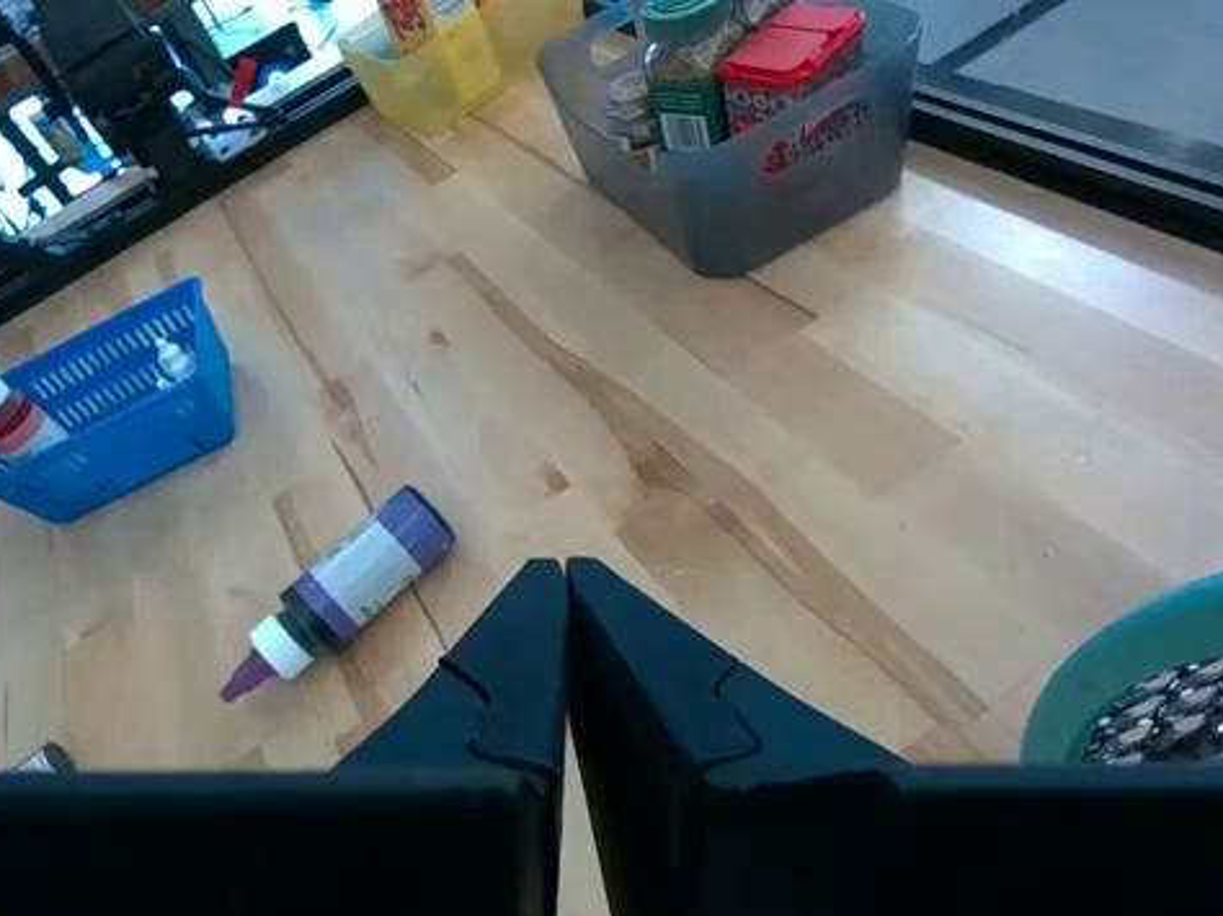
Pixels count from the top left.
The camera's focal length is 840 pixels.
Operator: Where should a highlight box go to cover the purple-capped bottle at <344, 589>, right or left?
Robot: Left
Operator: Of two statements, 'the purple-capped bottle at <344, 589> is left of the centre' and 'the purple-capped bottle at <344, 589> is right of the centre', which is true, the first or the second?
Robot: The first
